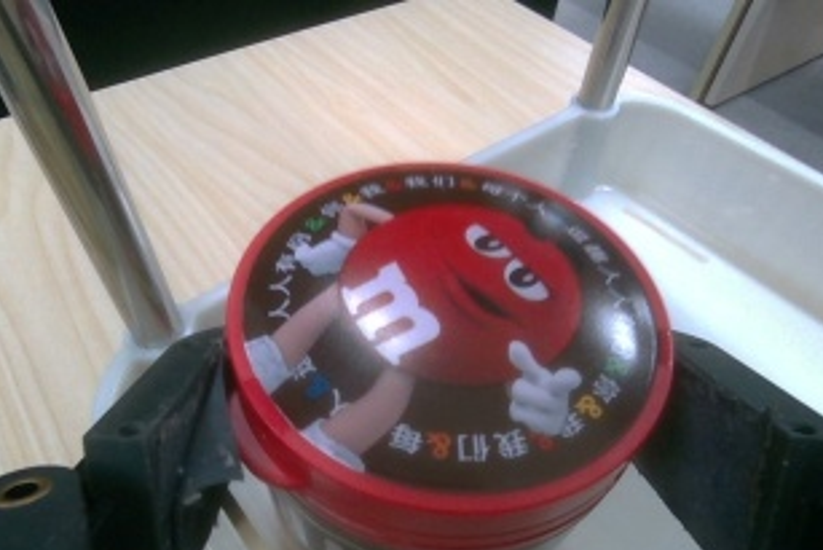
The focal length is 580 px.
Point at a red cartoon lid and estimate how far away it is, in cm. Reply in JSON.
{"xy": [446, 323], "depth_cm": 8.1}
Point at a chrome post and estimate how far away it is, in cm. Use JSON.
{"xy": [71, 175], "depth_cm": 9.9}
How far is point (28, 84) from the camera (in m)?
0.085
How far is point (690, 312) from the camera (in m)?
0.190
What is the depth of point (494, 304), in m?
0.083
